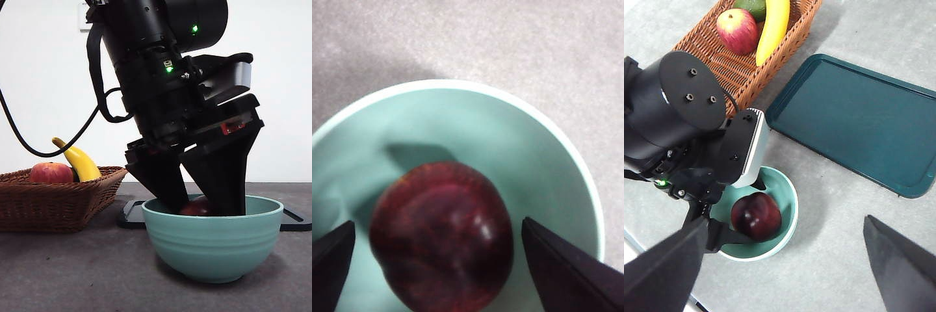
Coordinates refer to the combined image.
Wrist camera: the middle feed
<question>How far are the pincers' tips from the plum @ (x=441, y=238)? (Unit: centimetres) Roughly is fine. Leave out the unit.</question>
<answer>2</answer>
